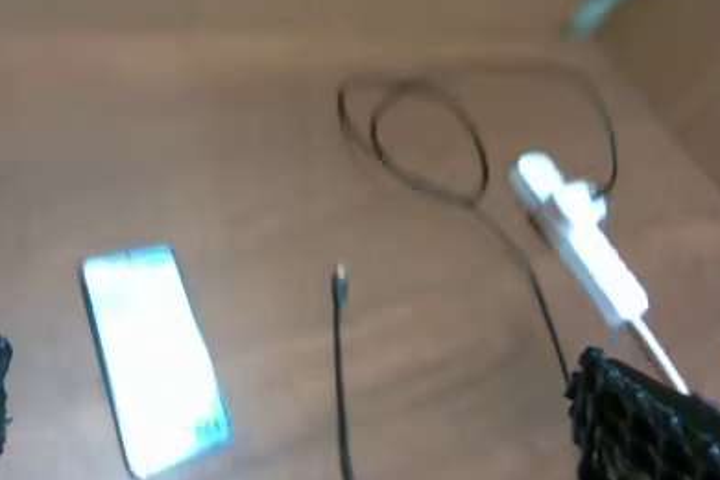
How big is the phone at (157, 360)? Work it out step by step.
Physical size ≈ 16.5 cm
Edges: (131, 250), (183, 464)
Apparent size = √((183 − 131)² + (464 − 250)²) = 220 px
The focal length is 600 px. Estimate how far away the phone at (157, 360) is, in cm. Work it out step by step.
Depth = focal length × physical size / apparent size = 600 × 16.5 / 220 = 45.0 cm
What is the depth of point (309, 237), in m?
0.568
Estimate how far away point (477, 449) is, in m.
0.503
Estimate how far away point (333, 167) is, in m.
0.632
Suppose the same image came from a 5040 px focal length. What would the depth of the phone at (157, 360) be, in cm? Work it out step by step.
Depth = focal length × physical size / apparent size = 5040 × 16.5 / 220 = 378.0 cm
